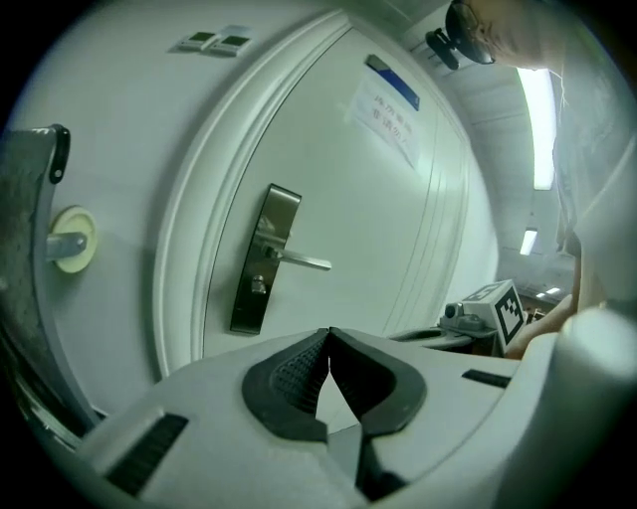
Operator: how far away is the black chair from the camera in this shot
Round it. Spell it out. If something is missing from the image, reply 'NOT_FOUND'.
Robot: NOT_FOUND
